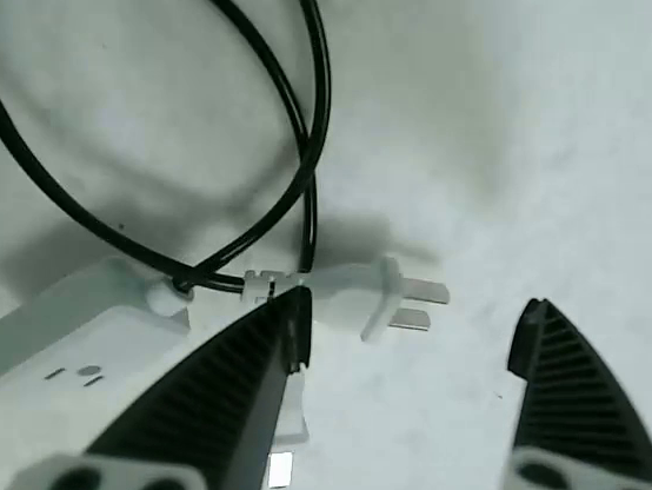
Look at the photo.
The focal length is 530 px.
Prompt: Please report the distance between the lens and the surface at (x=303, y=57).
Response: approx. 130mm

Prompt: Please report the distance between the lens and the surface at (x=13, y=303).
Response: approx. 163mm

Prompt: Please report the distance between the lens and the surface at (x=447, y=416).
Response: approx. 174mm

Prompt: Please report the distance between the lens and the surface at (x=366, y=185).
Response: approx. 143mm

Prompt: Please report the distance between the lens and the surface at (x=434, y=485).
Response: approx. 189mm

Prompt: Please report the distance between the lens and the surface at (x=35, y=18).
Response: approx. 129mm

